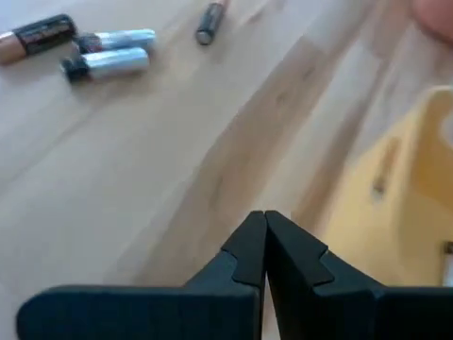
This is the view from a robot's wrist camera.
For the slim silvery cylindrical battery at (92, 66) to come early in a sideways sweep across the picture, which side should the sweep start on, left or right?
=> Left.
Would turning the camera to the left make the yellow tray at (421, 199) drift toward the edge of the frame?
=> Yes.
